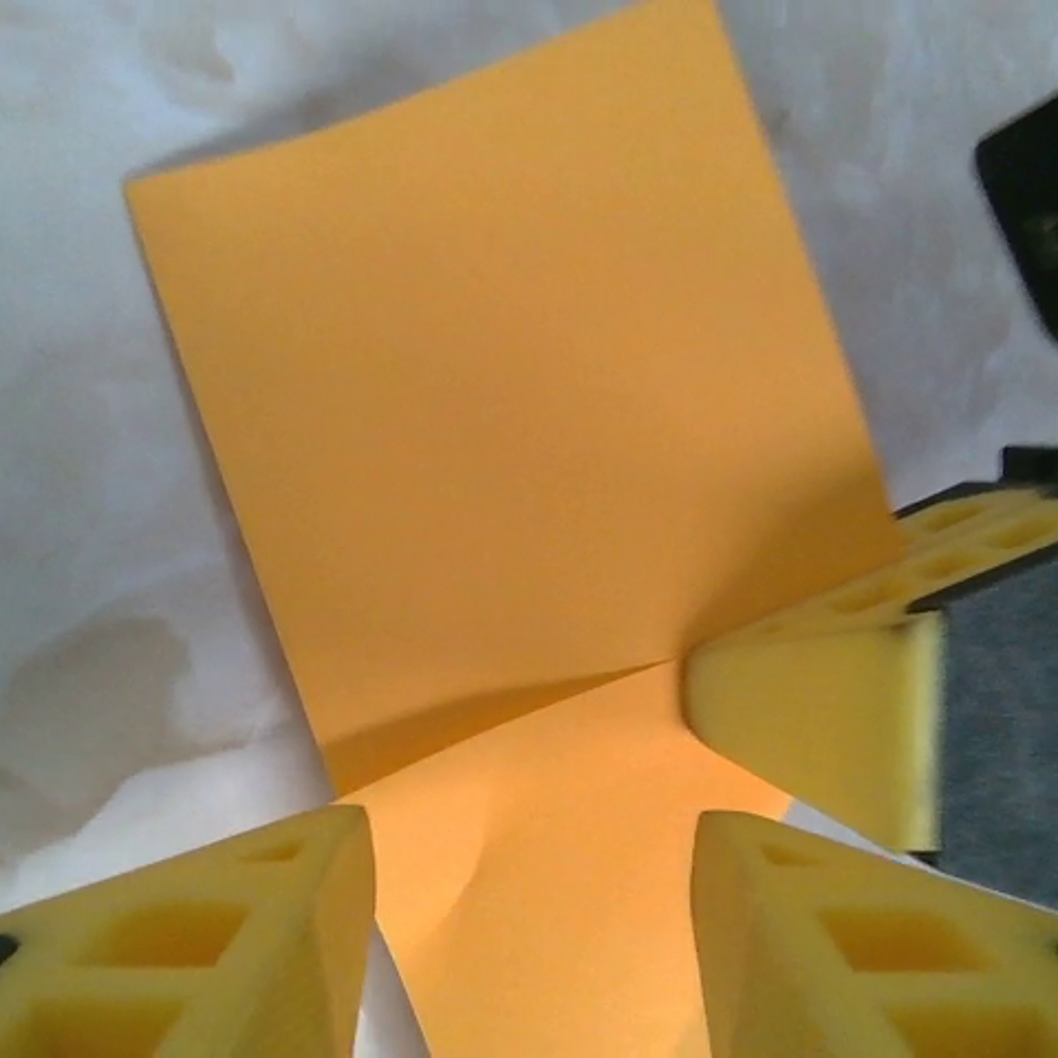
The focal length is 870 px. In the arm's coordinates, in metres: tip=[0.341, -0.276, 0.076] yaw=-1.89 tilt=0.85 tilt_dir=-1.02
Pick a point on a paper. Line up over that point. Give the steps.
Paper: at (508, 347)
Spot straight below the gripper: (327, 794)
Gap right in the image ≈ 0.016 m
Gap up in the image ≈ 0.070 m
Image right, in the arm's axes = (cos(yaw), sin(yaw)) = (cos(-1.89), sin(-1.89)) = (-0.314, -0.949)
Image up, in the arm's axes = (-sin(yaw), cos(yaw)) = (0.949, -0.314)
Move = gap right × image right + gap up × image up = 0.016 × (-0.314, -0.949) + 0.070 × (0.949, -0.314) = (0.061, -0.037) m
Target = tip + move = (0.341, -0.276) + (0.061, -0.037) = (0.402, -0.313) m
Length of the move = √(0.061² + (-0.037)²) = 0.071 m
Lined up to begin with (within 0.02 m)? 0.071 ≥ 0.02, so no
